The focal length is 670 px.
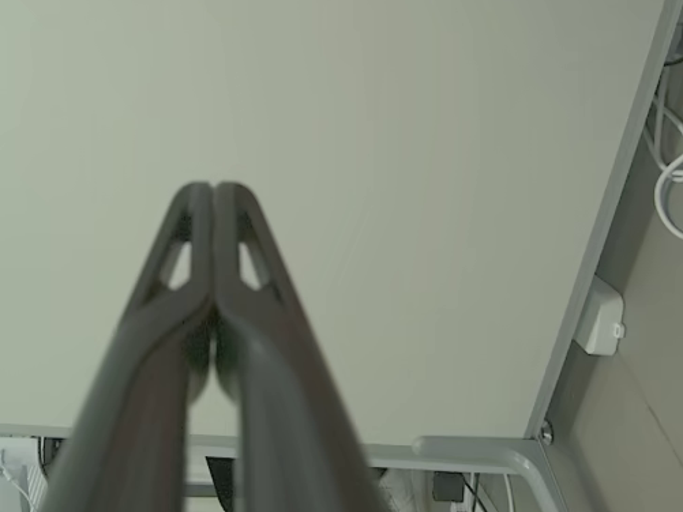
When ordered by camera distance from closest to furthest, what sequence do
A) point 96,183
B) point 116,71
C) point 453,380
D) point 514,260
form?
point 116,71
point 96,183
point 514,260
point 453,380

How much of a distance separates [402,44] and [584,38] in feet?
0.644

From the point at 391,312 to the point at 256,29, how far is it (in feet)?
1.439

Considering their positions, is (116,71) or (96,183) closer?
(116,71)

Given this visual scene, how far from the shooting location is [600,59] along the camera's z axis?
0.773 metres

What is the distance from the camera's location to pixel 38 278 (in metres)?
0.855

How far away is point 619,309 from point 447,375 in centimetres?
24.9

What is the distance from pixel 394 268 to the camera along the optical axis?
2.994 ft

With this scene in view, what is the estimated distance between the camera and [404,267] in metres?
0.912

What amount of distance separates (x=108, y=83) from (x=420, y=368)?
600 mm

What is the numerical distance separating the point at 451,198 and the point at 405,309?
18.1 centimetres

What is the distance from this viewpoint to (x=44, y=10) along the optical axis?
65.1cm

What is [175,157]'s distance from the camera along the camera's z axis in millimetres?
776

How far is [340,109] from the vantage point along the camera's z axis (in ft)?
2.517

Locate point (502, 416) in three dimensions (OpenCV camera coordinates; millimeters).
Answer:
(235, 238, 1103)

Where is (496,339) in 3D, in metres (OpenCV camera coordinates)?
(0.210, 0.113, 1.006)

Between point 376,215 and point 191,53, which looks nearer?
point 191,53

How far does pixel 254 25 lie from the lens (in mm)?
694

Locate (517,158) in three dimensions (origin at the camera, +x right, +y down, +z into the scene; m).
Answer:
(0.205, -0.118, 0.835)

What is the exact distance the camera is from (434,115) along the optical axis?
2.582ft

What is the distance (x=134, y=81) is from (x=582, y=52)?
49.8cm

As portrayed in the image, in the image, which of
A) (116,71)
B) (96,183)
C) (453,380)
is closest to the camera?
(116,71)

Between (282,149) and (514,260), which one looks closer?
(282,149)
